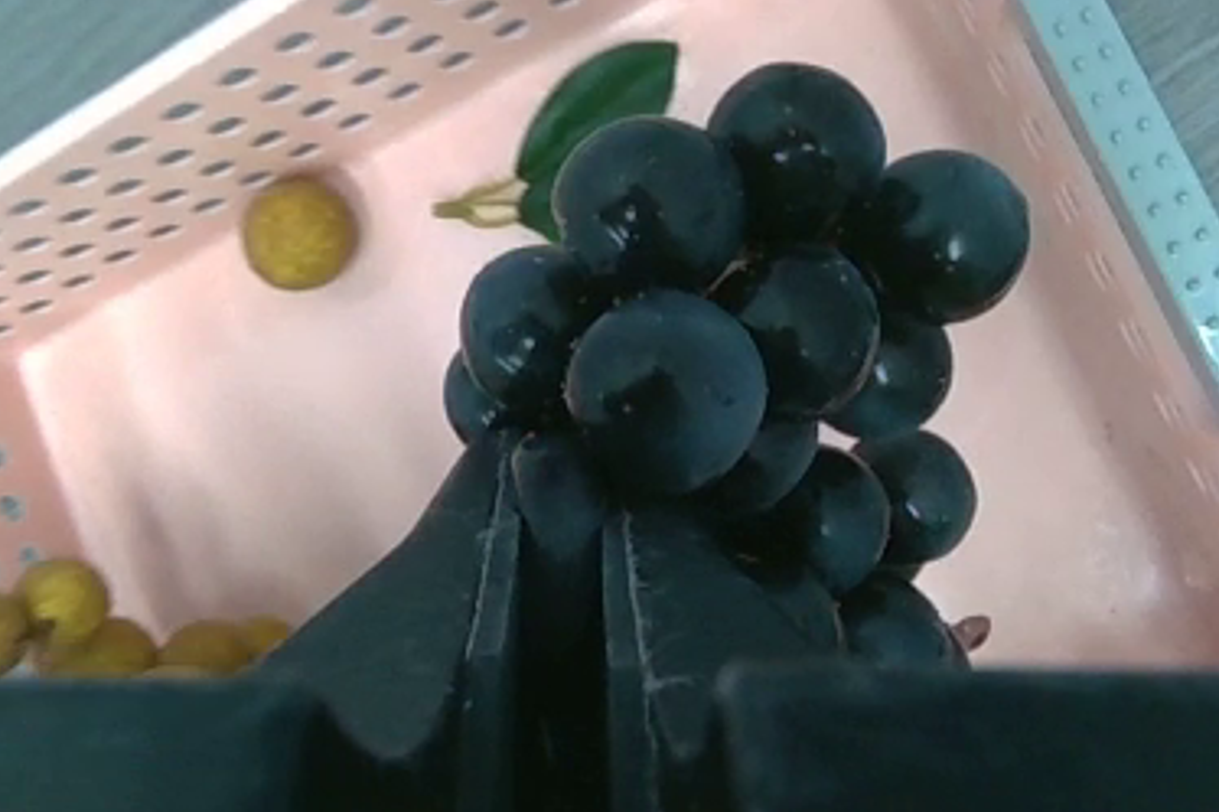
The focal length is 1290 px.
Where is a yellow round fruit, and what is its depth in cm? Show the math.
Location: (298, 220)
Edges: (242, 234), (356, 234)
Apparent size = 356 − 242 = 114 px
True size ≈ 2.7 cm
Distance = focal length × true size ÷ apparent size = 1290 × 2.7 ÷ 114 = 30.6 cm
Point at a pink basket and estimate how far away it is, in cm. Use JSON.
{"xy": [53, 366], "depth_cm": 35.7}
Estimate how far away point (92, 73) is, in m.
0.357
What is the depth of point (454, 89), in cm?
30.9
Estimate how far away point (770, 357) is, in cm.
12.4
